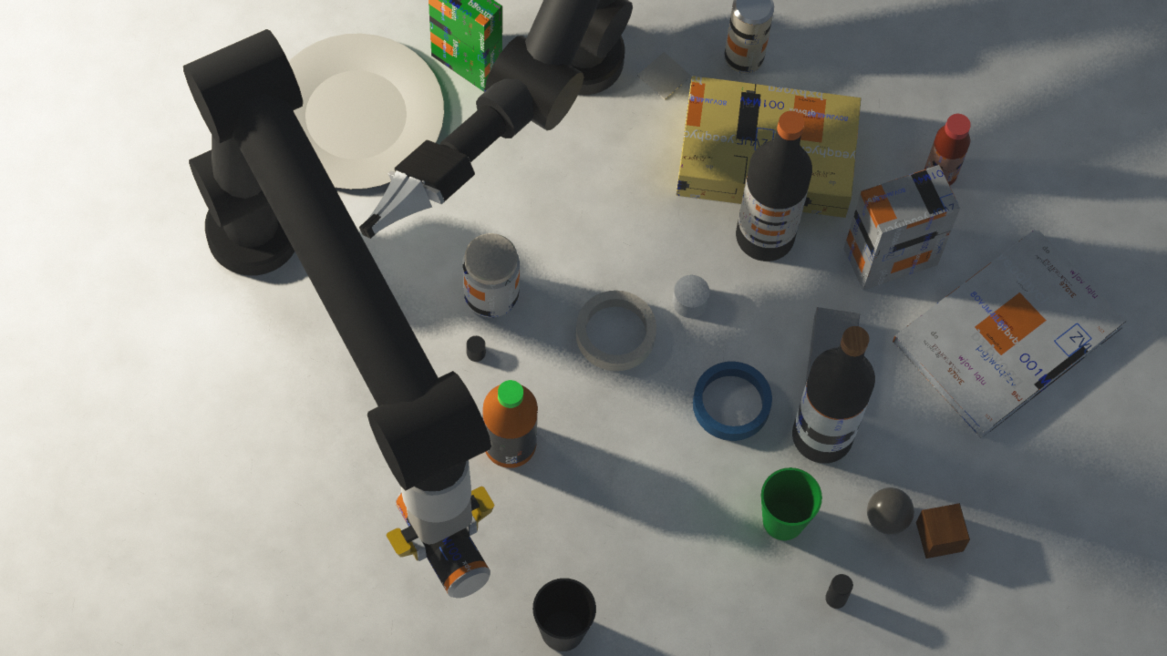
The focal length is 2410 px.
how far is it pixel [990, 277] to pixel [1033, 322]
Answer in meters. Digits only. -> 0.08
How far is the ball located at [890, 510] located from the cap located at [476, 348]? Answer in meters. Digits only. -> 0.54
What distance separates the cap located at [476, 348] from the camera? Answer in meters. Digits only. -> 2.97
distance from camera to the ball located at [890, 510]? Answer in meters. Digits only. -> 2.87
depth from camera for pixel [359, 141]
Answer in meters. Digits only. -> 3.11
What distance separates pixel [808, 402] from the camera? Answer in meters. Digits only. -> 2.83
